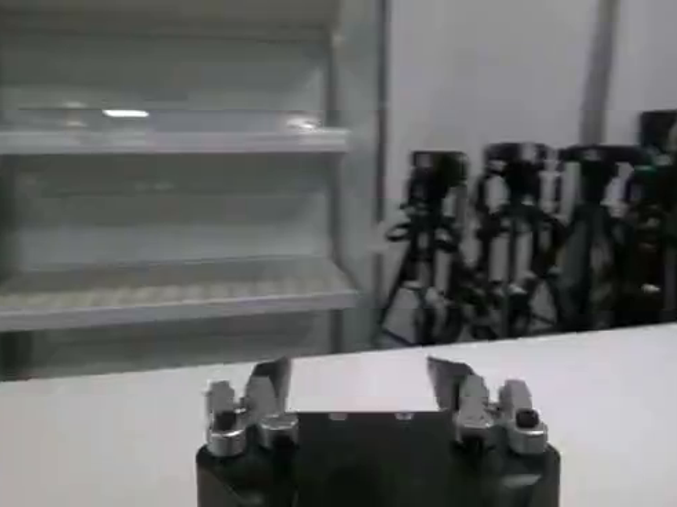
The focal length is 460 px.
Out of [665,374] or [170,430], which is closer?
[170,430]

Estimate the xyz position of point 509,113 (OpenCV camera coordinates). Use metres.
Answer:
(0.637, -0.522, 1.703)

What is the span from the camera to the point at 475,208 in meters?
1.272

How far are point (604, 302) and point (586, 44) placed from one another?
3.359 feet

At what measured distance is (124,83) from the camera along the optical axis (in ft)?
4.071

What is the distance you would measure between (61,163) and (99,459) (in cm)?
107.3

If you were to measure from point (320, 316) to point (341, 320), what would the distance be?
2.61 inches

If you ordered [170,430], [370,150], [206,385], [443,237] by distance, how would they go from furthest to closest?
1. [443,237]
2. [370,150]
3. [206,385]
4. [170,430]

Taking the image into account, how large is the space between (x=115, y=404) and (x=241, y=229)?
2.936ft

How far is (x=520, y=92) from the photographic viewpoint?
1.695 m

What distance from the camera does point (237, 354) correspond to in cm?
139.6

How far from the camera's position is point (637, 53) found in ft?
5.781

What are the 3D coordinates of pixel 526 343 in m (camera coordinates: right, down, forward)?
(0.269, 0.130, 0.653)

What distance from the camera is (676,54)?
1800 millimetres

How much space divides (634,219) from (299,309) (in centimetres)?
106.2

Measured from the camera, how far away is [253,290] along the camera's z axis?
109.5 cm

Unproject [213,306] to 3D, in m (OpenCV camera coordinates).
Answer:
(-0.280, 0.118, 1.010)

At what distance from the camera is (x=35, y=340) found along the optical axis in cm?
126.9

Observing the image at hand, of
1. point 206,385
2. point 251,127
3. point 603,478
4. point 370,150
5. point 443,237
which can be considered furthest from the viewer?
point 251,127

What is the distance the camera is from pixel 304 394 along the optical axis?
0.514 m

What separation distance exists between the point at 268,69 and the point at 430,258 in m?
0.714

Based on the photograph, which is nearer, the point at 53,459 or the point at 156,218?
the point at 53,459

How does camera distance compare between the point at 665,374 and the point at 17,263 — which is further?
the point at 17,263
